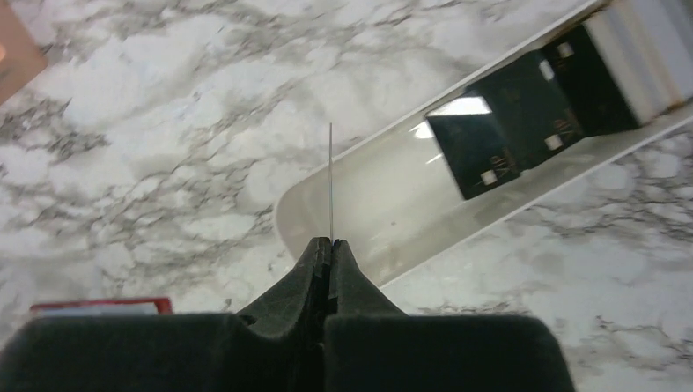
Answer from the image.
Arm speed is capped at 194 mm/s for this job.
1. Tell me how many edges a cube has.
A cube has twelve edges.
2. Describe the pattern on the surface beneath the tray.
white marble with grey-brown veins
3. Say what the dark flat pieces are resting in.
The dark flat pieces are resting in a long white tray.
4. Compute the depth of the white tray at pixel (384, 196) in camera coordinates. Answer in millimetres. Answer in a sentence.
The picture puts the white tray at pixel (384, 196) at a depth of 352 millimetres.
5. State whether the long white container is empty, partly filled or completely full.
partly filled
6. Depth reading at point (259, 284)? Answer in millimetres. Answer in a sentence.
The distance from the camera to point (259, 284) comes out to 380 millimetres.
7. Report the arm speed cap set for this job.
194 mm/s
